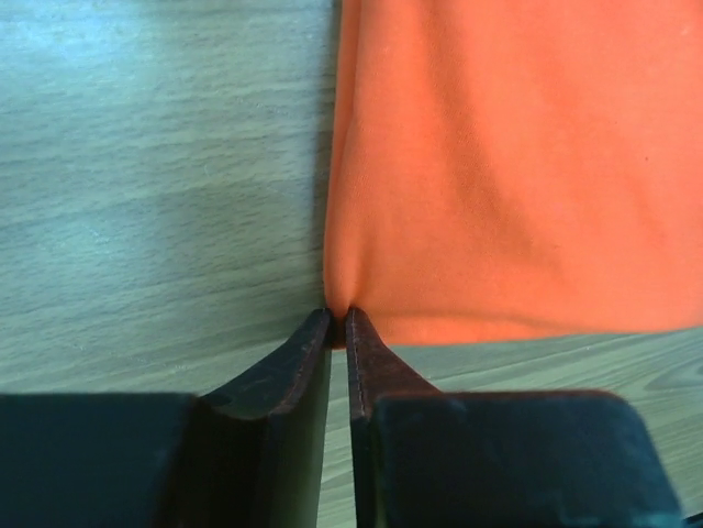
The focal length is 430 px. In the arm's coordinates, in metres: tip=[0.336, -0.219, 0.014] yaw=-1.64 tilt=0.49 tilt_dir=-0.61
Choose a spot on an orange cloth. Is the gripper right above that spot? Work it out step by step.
Orange cloth: pixel (516, 186)
Where the gripper would land: (337, 315)
Offset right in the picture: about 0.061 m
Offset up in the picture: about 0.042 m
Picture right, in the arm's axes = (cos(yaw), sin(yaw)) = (cos(-1.64), sin(-1.64)) = (-0.069, -0.998)
Picture up, in the arm's axes = (-sin(yaw), cos(yaw)) = (0.998, -0.069)
Move = offset right * picture right + offset up * picture up = 0.061 * (-0.069, -0.998) + 0.042 * (0.998, -0.069) = (0.038, -0.064) m
Target = tip + move = (0.336, -0.219) + (0.038, -0.064) = (0.374, -0.283) m
Length of the move = sqrt(0.038^2 + (-0.064)^2) = 0.074 m
Lined up (within 0.02 m)? 0.074 >= 0.02, so no
